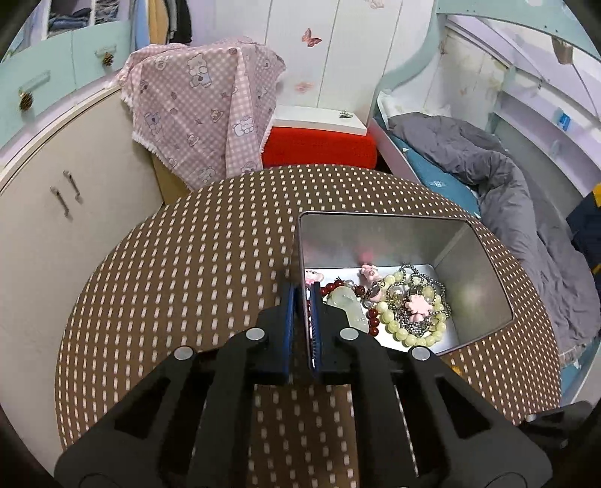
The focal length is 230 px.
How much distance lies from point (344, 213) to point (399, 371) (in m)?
0.103

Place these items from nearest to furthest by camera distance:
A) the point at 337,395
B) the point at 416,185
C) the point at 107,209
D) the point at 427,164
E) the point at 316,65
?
1. the point at 337,395
2. the point at 416,185
3. the point at 107,209
4. the point at 427,164
5. the point at 316,65

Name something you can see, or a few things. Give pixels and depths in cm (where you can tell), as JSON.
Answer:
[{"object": "metal tin", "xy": [473, 285], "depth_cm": 14.6}, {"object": "brown dotted round table", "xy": [188, 285], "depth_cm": 16.7}, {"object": "pink checked cloth", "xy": [203, 109], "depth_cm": 70.7}, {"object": "red bench", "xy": [319, 146], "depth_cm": 128.9}, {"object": "grey duvet", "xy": [500, 169]}]

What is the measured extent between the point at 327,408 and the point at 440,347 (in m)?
0.106

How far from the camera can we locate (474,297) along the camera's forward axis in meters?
0.143

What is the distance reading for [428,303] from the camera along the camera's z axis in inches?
6.73

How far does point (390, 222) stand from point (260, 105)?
112.3 centimetres

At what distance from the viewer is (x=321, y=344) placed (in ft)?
0.248

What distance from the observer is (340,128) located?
1261 millimetres

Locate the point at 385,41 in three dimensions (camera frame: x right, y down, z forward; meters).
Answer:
(0.539, -1.238, 1.050)

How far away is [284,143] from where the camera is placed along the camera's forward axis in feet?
4.123

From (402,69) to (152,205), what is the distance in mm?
1730

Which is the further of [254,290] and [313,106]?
[313,106]

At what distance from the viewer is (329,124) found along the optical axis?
1245 mm

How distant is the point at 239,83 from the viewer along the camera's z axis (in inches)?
25.41

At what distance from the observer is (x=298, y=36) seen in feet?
3.439

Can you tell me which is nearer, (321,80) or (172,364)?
(172,364)

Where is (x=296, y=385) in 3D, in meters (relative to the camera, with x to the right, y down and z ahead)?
(-0.003, 0.100, 0.128)
